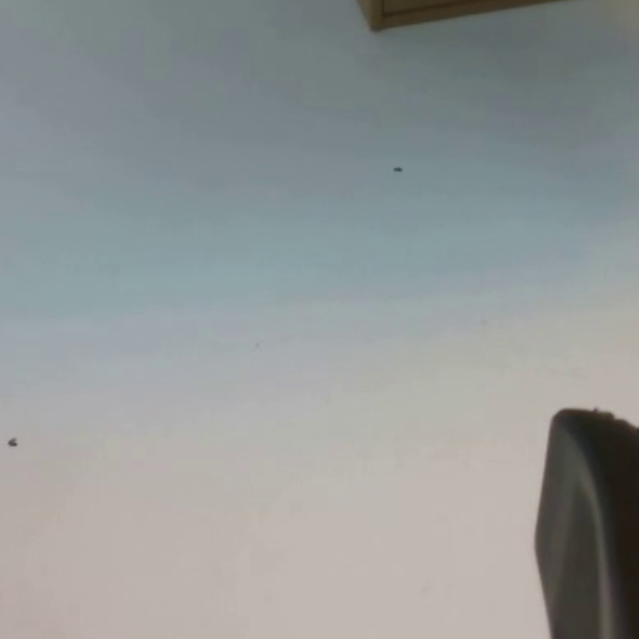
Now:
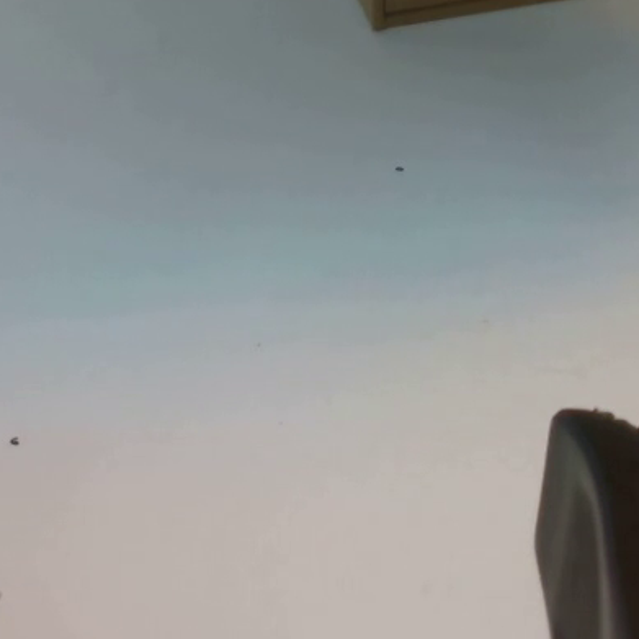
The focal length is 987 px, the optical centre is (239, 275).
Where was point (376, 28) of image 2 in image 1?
[375, 29]
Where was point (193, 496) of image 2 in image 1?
[191, 496]
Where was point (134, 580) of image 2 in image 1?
[132, 582]
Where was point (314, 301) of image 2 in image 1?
[313, 302]
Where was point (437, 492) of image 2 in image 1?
[435, 493]
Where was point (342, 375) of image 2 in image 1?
[340, 375]
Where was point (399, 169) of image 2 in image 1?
[397, 169]
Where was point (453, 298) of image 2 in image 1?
[452, 298]
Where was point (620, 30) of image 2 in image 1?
[619, 30]
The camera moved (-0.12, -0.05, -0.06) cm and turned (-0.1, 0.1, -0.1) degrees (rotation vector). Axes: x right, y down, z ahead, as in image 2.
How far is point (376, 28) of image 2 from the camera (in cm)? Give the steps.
Same point in image 1: (375, 29)
Lens distortion: small
With the camera's turn undone = (375, 29) rotated by (0.1, -0.1, 0.1) degrees = (374, 27)
Disparity in x = 374 - 376 = -2 px, too small to triangulate
Depth ≈ 43.0 cm
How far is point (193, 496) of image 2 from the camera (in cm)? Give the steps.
Same point in image 1: (191, 496)
Lens distortion: small
With the camera's turn undone = (191, 496) rotated by (0.1, -0.1, 0.1) degrees = (189, 494)
Disparity in x = 189 - 193 = -4 px, too small to triangulate
Depth ≈ 25.9 cm
